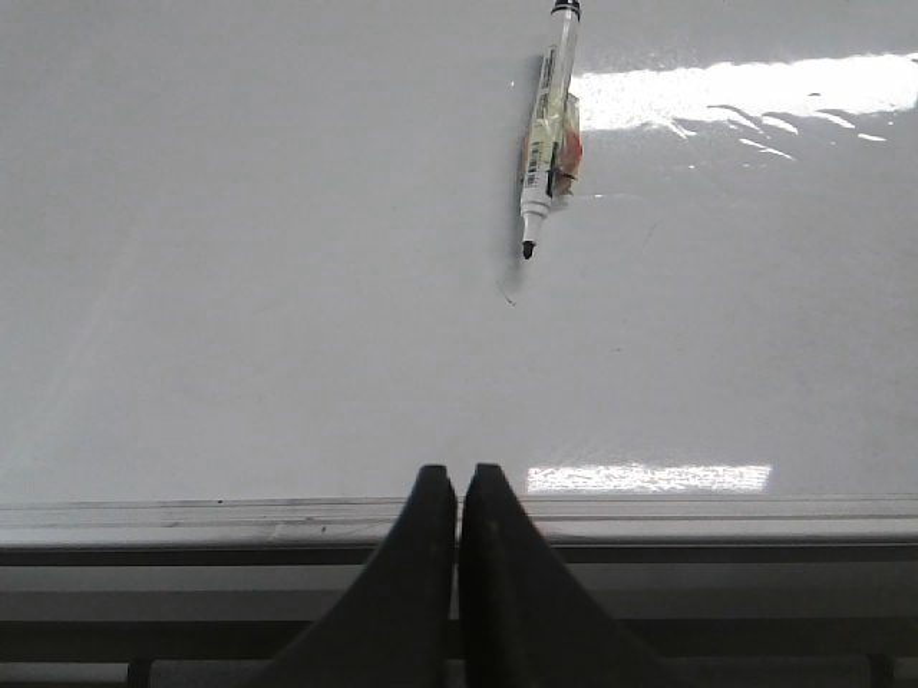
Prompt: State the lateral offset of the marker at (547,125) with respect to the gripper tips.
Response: 46 mm right

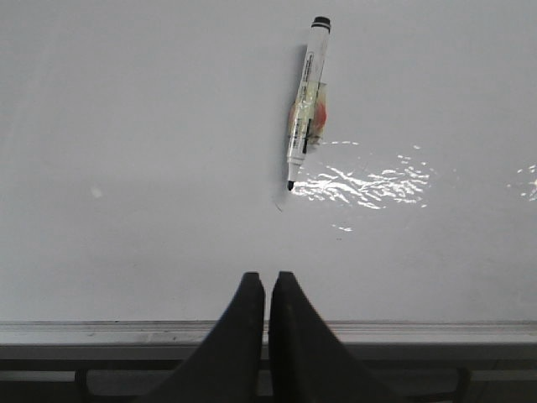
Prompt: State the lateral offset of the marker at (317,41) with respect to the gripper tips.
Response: 41 mm right

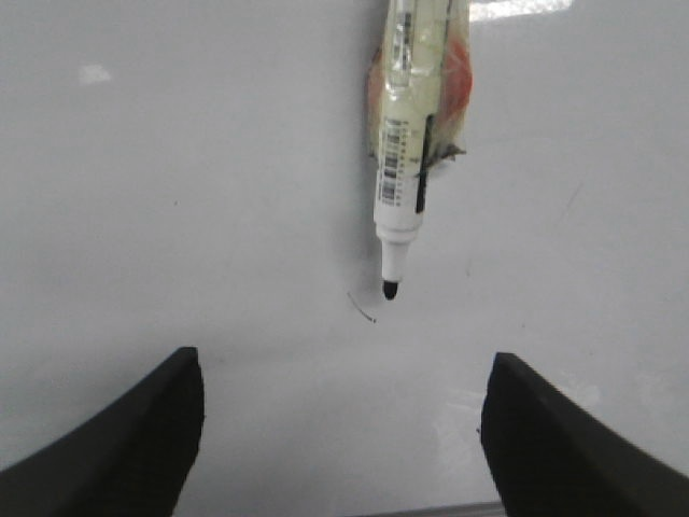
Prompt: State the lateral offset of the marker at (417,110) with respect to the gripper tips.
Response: 20 mm right

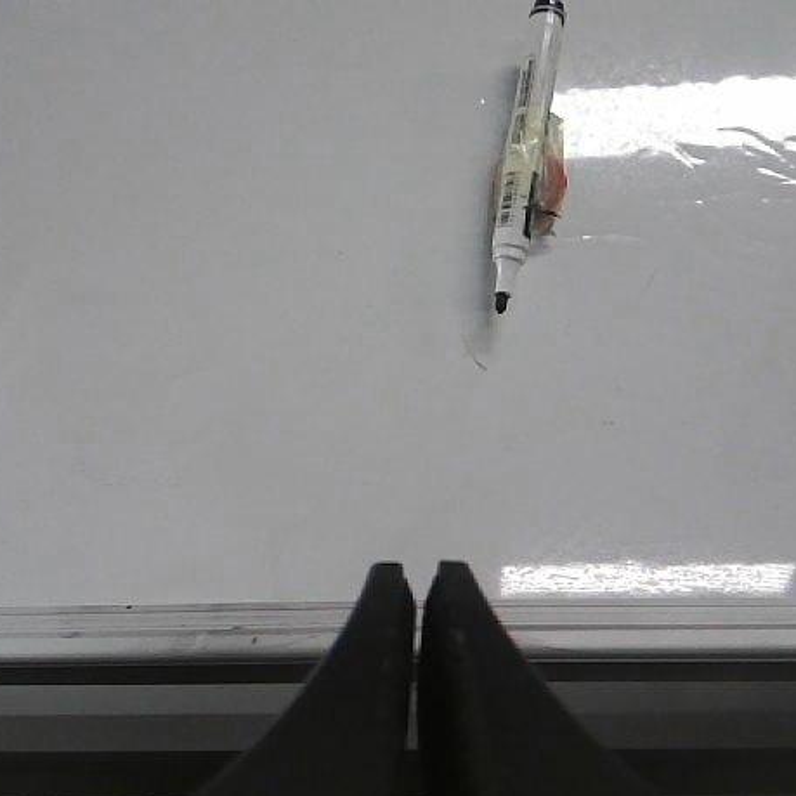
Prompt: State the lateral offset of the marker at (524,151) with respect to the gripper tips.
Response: 46 mm right

